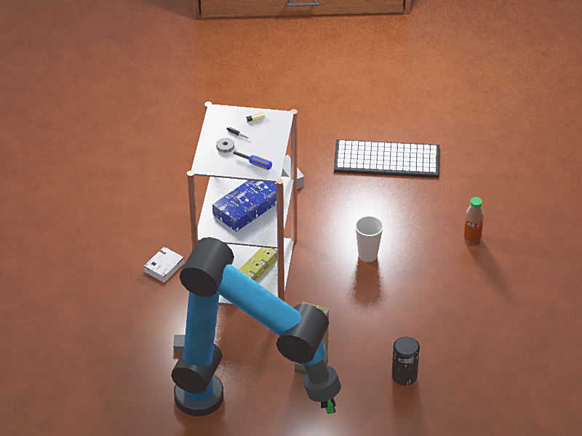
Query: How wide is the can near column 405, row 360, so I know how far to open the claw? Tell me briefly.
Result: The can near column 405, row 360 measures 6 centimetres across.
